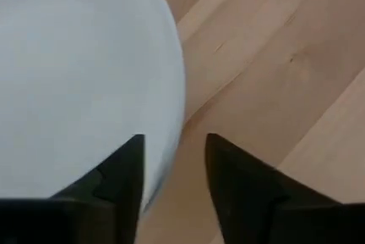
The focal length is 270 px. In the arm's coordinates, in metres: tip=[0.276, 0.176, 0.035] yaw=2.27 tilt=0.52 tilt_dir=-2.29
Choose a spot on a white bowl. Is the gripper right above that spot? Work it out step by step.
White bowl: pixel (23, 63)
Going straight down, the gripper lands at: (176, 147)
Gap right in the image ≈ -0.092 m
Gap up in the image ≈ 0.050 m
Image right, in the arm's axes = (cos(yaw), sin(yaw)) = (cos(2.27), sin(2.27)) = (-0.644, 0.765)
Image up, in the arm's axes = (-sin(yaw), cos(yaw)) = (-0.765, -0.644)
Move = gap right · image right + gap up · image up = -0.092 · (-0.644, 0.765) + 0.050 · (-0.765, -0.644) = (0.021, -0.103) m
Target = tip + move = (0.276, 0.176) + (0.021, -0.103) = (0.297, 0.073) m
Distance to move = √(0.021² + (-0.103)²) = 0.105 m
Lined up (within 0.02 m)? 0.105 ≥ 0.02, so no
